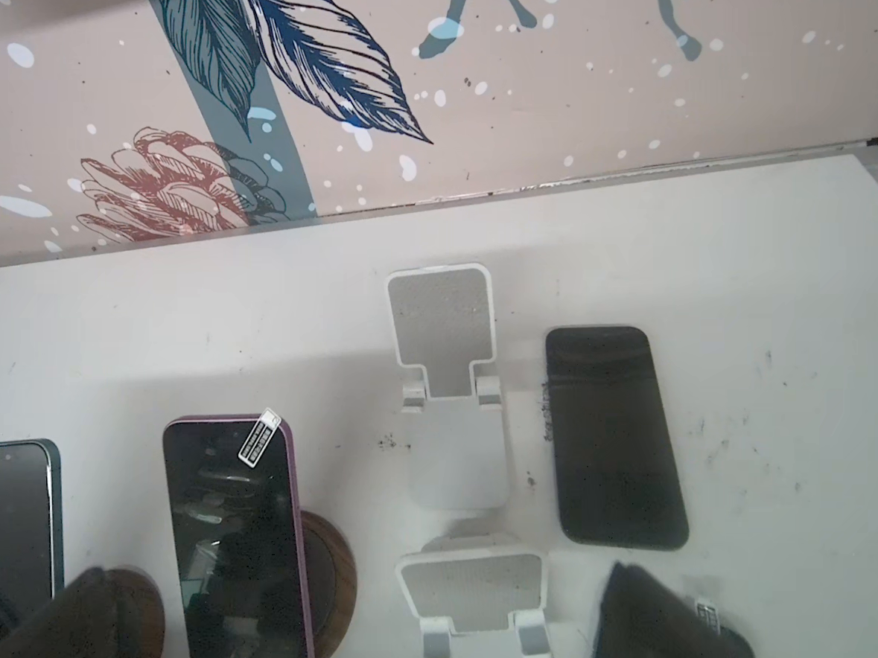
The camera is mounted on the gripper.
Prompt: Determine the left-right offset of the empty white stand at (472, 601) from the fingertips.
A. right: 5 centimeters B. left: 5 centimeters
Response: A

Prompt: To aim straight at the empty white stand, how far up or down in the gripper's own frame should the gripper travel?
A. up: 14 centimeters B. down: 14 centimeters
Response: B

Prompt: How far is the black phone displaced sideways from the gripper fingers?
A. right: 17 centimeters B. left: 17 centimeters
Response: A

